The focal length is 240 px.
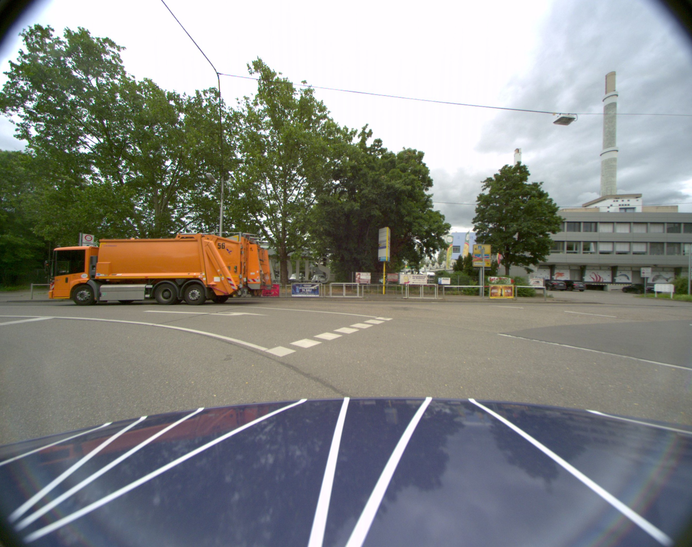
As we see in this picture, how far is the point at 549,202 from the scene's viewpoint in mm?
18937

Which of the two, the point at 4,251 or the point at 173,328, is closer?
the point at 173,328

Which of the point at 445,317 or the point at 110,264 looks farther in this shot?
the point at 110,264

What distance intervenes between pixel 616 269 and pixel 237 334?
5921 centimetres

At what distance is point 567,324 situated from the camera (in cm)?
831

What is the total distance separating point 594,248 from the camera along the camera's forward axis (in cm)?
3933

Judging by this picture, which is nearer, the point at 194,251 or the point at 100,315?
the point at 100,315

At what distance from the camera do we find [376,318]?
29.4 ft

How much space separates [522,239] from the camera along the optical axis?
2142 centimetres

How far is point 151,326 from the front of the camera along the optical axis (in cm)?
722

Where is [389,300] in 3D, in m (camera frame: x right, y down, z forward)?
(2.83, 1.60, 16.27)

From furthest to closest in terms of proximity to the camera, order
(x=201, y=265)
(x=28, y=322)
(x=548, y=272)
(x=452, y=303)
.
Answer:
(x=548, y=272) > (x=452, y=303) > (x=201, y=265) > (x=28, y=322)

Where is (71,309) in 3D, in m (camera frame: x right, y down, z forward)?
(-12.25, 1.50, 10.81)

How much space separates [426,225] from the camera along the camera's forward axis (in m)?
18.2

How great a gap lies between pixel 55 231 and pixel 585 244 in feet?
210

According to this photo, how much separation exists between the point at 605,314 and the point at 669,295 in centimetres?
2278

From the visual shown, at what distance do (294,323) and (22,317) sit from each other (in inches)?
400

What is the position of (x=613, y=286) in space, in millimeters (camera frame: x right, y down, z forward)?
(43476, 1645, 39627)

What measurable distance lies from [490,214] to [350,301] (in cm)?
1418

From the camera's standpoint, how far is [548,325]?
8.21 meters

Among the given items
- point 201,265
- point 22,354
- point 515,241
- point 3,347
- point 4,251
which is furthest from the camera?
point 4,251

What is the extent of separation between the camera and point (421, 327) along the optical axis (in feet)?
24.8

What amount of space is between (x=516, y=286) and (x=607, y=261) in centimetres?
3368
